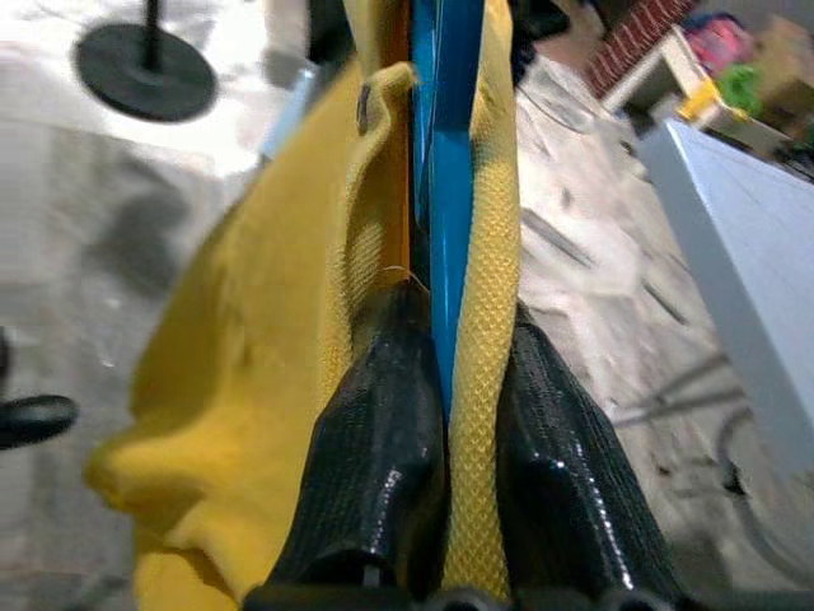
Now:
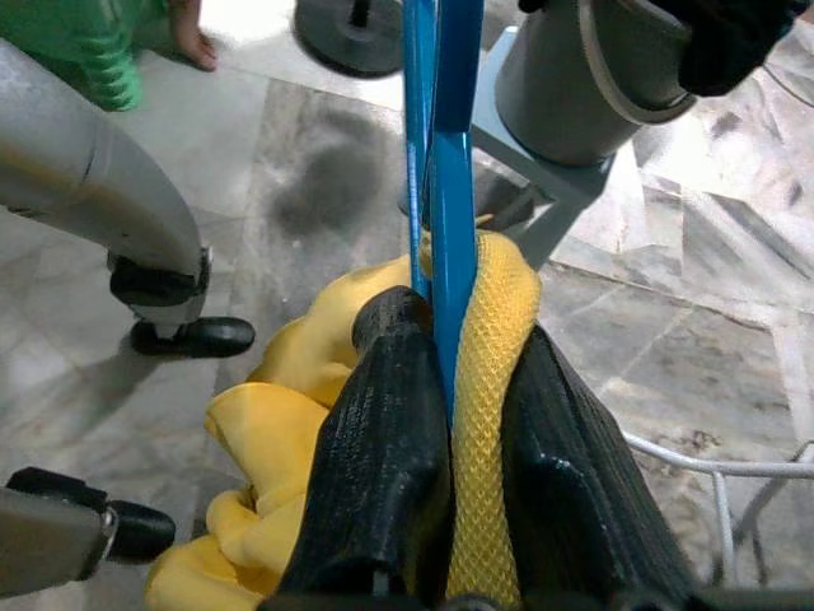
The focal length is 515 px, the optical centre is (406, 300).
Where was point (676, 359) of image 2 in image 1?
hidden
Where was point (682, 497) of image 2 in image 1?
hidden
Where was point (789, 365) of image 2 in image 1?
[582, 340]
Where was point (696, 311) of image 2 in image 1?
hidden
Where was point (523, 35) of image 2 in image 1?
[318, 84]
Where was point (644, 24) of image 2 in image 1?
hidden
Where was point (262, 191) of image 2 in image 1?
[63, 251]
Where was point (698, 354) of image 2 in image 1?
hidden
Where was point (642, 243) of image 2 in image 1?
hidden
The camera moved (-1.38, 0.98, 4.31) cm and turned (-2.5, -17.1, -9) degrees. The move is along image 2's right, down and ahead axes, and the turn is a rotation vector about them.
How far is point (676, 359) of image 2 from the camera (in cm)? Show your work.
Same point in image 1: hidden, so can't triangulate
Depth ≈ 103.5 cm
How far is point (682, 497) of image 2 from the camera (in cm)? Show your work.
Same point in image 1: hidden, so can't triangulate
Depth ≈ 92.8 cm
